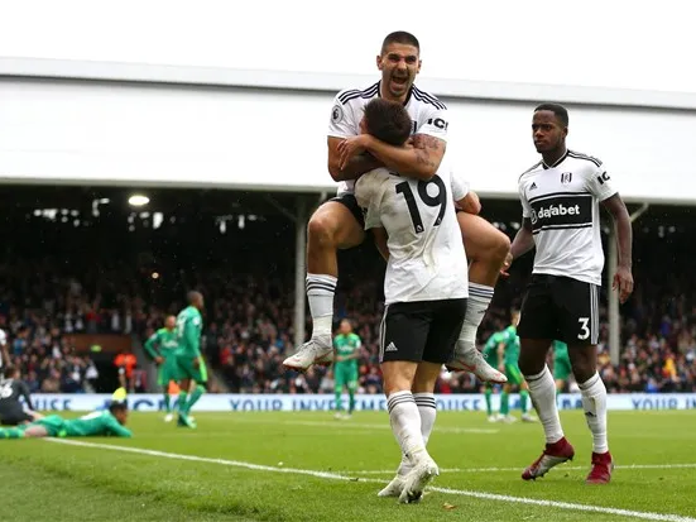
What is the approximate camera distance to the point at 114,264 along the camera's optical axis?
41337 mm

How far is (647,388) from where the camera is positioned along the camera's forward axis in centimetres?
3893

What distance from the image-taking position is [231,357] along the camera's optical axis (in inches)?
1440

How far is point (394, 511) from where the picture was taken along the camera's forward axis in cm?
653

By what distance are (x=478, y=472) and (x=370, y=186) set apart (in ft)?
12.9

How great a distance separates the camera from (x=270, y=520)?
673cm

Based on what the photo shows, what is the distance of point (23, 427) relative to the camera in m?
16.9

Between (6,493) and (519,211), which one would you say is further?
(519,211)

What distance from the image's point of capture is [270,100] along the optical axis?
37574 mm

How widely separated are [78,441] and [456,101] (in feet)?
85.2

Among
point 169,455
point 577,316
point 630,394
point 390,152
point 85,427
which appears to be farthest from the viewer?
point 630,394

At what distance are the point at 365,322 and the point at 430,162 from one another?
33845mm

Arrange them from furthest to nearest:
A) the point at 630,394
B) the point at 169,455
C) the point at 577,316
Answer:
the point at 630,394 → the point at 169,455 → the point at 577,316

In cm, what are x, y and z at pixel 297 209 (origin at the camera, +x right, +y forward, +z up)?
(-147, 3730, 151)

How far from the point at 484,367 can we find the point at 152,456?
5597 millimetres

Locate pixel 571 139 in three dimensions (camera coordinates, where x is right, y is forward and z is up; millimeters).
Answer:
(6986, 40130, 3789)

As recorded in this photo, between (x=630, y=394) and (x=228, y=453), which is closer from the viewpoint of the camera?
(x=228, y=453)

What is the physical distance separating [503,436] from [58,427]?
5.80 meters

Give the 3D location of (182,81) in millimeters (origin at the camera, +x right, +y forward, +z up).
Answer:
(-4743, 36707, 5142)

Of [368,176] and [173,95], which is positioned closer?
[368,176]

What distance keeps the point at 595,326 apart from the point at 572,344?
208mm

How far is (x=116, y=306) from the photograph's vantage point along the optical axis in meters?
39.6

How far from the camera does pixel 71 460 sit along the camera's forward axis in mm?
11485
